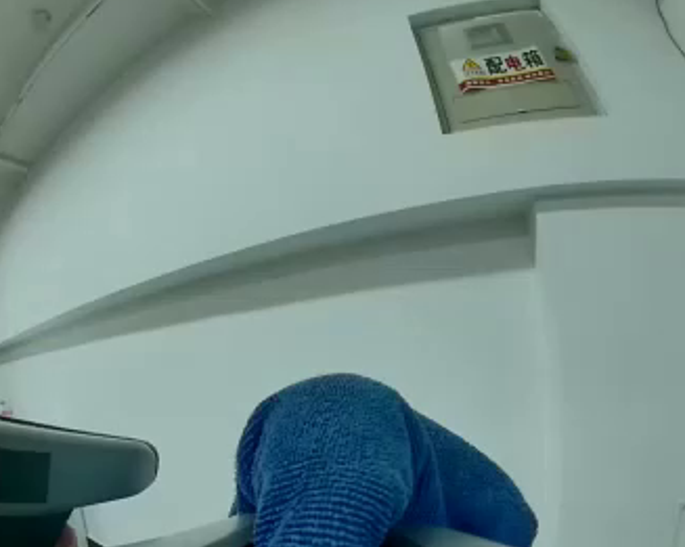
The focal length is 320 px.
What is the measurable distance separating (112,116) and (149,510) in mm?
2344

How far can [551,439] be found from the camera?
2.267 ft

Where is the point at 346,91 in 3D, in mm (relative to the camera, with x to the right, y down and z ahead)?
(17, -602, 1033)

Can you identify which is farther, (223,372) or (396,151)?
(223,372)

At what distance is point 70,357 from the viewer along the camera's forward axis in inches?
66.00

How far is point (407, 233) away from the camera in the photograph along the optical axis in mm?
998

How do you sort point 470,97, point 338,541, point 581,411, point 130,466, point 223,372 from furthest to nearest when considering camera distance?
point 223,372, point 470,97, point 581,411, point 130,466, point 338,541

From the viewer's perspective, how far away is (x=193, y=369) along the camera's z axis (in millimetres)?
1208

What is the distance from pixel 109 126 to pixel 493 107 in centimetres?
206.9

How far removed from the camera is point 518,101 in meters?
0.86

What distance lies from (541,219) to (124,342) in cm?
185.1

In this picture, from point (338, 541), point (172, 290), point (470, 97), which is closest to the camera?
point (338, 541)

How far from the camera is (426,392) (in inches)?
33.87

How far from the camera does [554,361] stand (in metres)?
0.72

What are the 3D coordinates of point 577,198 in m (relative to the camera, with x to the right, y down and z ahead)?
(0.605, -0.227, 0.752)

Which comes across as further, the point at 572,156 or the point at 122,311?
the point at 122,311

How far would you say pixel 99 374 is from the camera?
4.895 ft

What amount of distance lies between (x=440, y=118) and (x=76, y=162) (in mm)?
2314

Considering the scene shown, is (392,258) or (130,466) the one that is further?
(392,258)

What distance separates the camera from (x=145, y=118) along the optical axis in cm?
152.7

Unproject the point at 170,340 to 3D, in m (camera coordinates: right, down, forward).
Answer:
(-0.778, 0.272, 1.298)

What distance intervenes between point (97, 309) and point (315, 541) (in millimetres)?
1975

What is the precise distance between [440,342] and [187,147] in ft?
4.14
